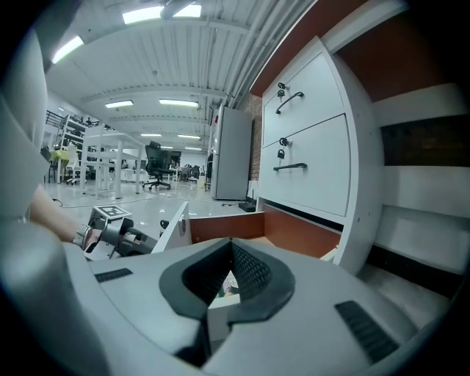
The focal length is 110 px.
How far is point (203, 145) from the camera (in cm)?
472.8
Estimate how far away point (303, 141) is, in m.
0.22
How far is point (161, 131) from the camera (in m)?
4.28
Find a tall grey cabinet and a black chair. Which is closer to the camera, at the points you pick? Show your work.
Tall grey cabinet: at (233, 150), depth: about 167.6 cm
Black chair: at (155, 158), depth: about 235.3 cm
Depths: 167.6 < 235.3
Closer: tall grey cabinet
